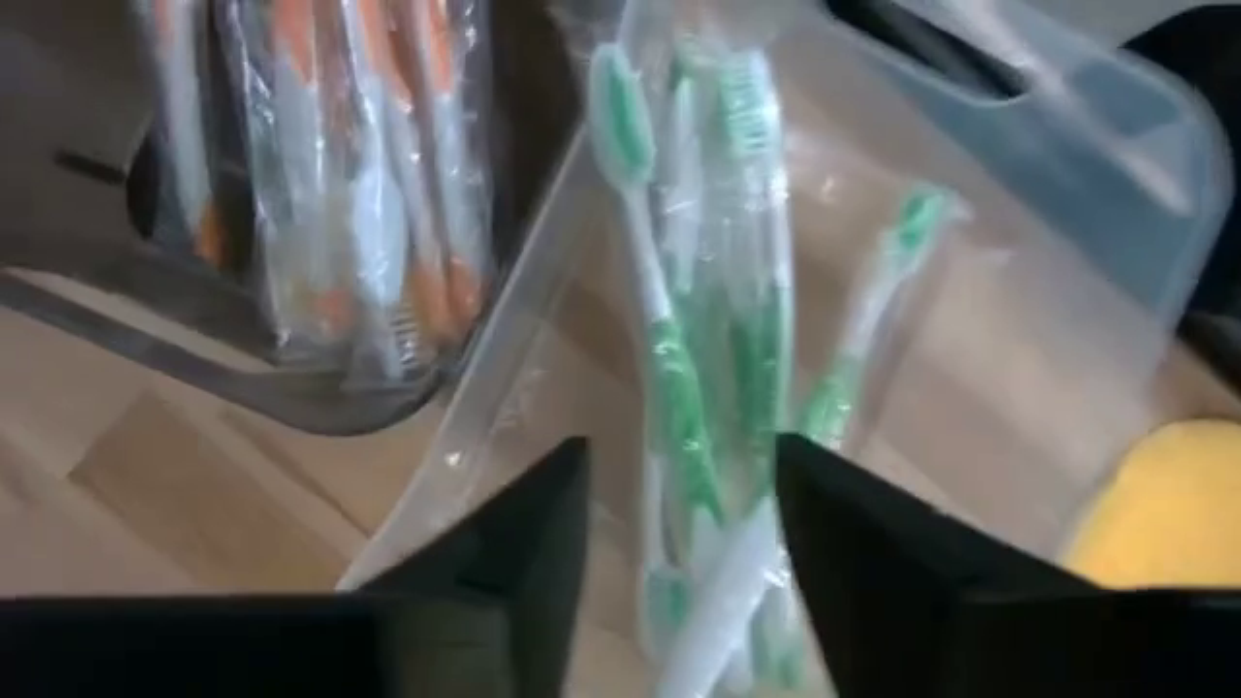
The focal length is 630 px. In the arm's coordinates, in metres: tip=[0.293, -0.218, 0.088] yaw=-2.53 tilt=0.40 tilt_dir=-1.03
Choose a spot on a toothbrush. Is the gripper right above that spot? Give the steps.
Toothbrush: at (437, 41)
Where the gripper would land: (663, 425)
Error right in the image ≈ -0.060 m
Error up in the image ≈ 0.099 m
Image right, in the arm's axes = (cos(yaw), sin(yaw)) = (cos(-2.53), sin(-2.53)) = (-0.819, -0.574)
Image up, in the arm's axes = (-sin(yaw), cos(yaw)) = (0.574, -0.819)
Move = error right * image right + error up * image up = -0.060 * (-0.819, -0.574) + 0.099 * (0.574, -0.819) = (0.106, -0.047) m
Goal = tip + move = (0.293, -0.218) + (0.106, -0.047) = (0.399, -0.265) m
Distance to move = sqrt(0.106^2 + (-0.047)^2) = 0.116 m
Lined up (within 0.02 m)? 0.116 >= 0.02, so no
